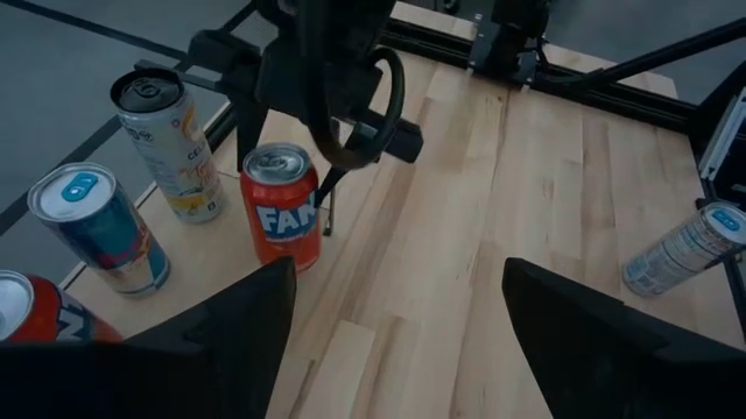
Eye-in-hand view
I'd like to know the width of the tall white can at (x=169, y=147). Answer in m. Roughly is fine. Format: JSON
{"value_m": 0.05}
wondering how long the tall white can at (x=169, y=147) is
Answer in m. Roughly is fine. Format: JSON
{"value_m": 0.16}
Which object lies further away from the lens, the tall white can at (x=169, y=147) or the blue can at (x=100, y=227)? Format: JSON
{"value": "tall white can"}
